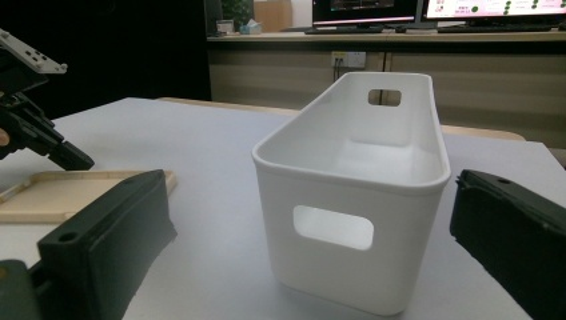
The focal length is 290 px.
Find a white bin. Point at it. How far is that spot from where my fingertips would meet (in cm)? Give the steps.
Where the fingertips would meet: at (305, 176), depth ≈ 11.2 cm
White bin: at (354, 180), depth ≈ 12.8 cm
Forward = object depth - fingertip depth = 12.8 - 11.2 = 1.6 cm
Right of the fingertips ≈ 2.3 cm
Down from the fingertips ≈ 0.3 cm
Total distance = sqrt(forward^2 + right^2 + down^2) = sqrt(1.6^2 + 2.3^2 + 0.3^2) = 2.8 cm
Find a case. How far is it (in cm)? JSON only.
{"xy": [60, 192], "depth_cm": 31.3}
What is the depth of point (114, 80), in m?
1.531
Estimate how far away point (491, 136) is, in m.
0.460
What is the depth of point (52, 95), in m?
1.284
